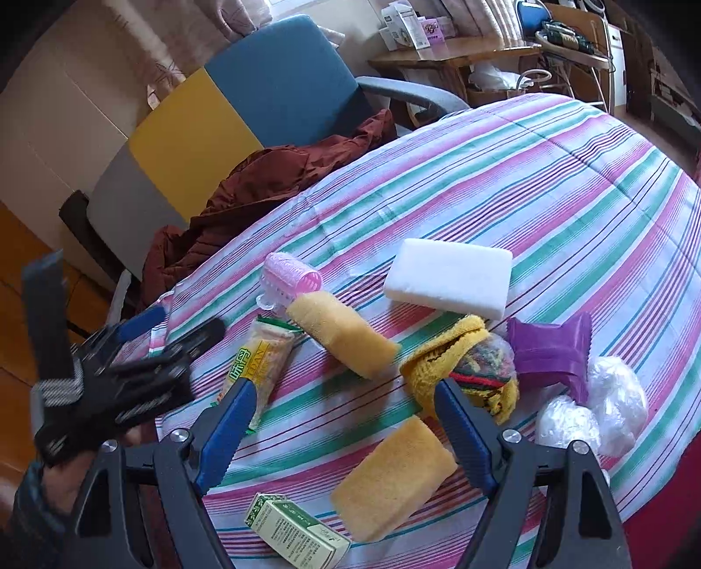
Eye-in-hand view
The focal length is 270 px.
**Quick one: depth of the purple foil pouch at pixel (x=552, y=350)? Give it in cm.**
Around 12.2 centimeters

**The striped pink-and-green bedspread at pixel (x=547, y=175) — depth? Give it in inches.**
Around 8.4 inches

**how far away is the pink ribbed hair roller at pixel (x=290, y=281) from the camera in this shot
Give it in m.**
Around 0.252 meters

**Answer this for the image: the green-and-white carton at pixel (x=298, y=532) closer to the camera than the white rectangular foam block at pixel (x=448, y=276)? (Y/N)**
Y

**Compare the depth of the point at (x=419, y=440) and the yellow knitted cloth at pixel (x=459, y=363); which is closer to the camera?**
The point at (x=419, y=440)

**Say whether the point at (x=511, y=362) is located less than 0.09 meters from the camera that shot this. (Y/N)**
N

